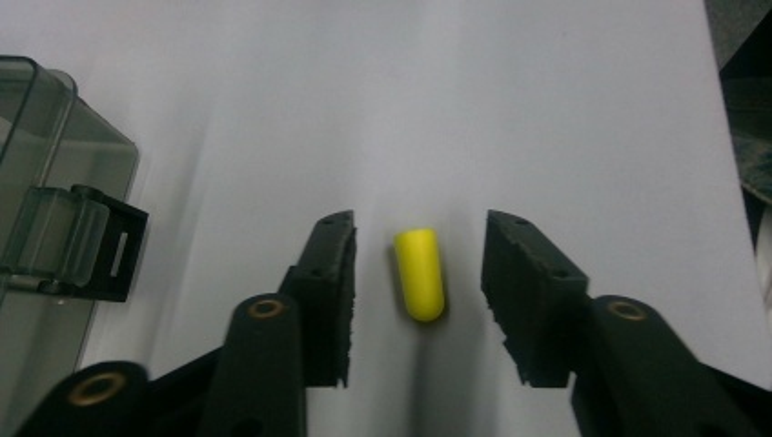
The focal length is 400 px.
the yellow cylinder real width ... 10 mm
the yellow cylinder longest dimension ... 25 mm
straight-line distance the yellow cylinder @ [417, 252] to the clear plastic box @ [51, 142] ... 94 mm
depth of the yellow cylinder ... 109 mm
